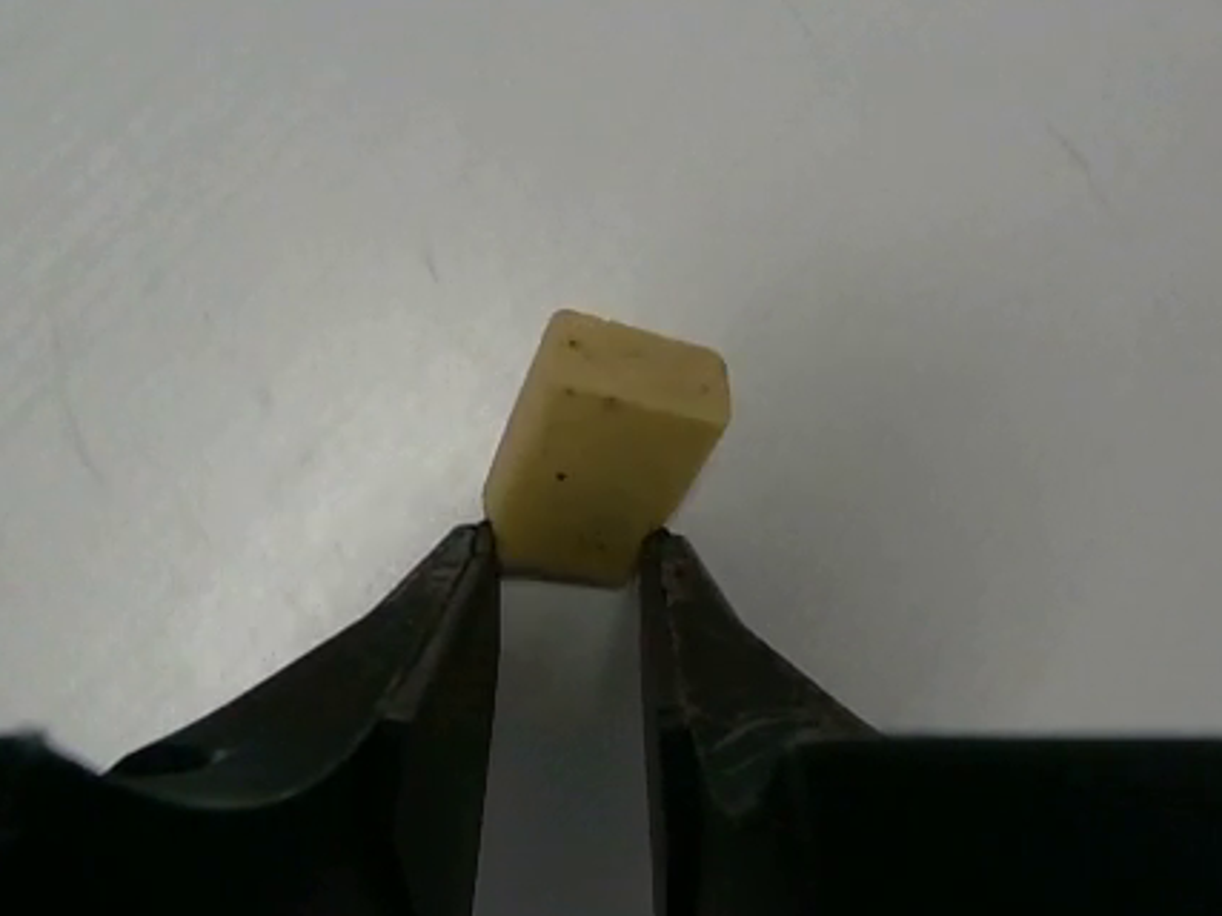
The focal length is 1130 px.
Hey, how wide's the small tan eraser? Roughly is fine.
around 22 millimetres
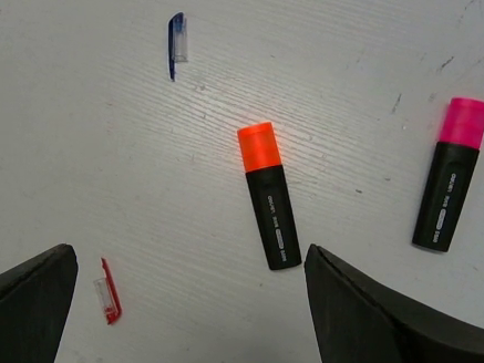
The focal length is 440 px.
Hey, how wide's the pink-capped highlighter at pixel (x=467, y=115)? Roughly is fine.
around 26 millimetres
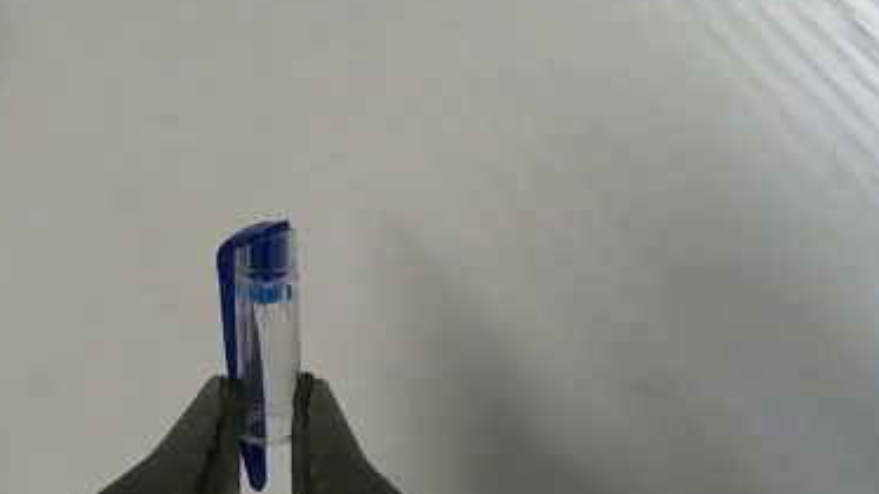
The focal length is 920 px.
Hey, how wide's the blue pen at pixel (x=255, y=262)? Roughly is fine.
around 11 millimetres
